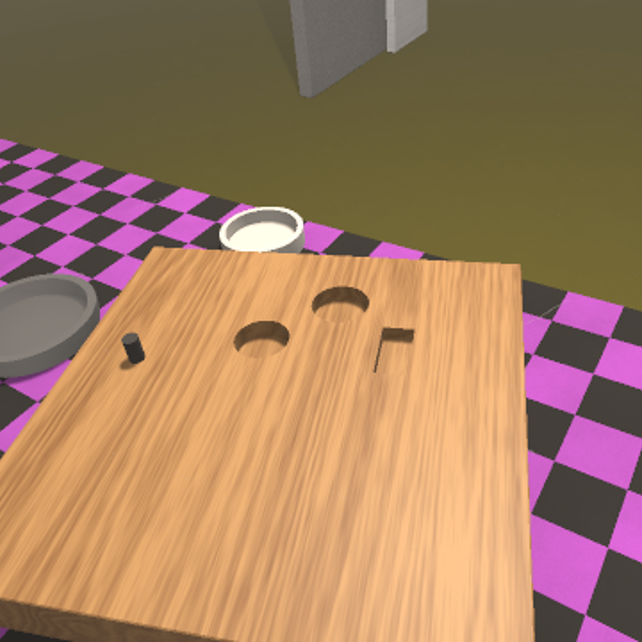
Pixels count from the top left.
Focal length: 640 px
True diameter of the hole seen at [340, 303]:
2.8 centimeters
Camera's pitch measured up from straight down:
50°
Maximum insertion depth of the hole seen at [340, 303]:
0.9 centimeters
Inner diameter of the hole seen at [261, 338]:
2.6 centimeters
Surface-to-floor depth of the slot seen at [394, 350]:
0.7 centimeters
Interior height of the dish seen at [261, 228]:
0.9 centimeters
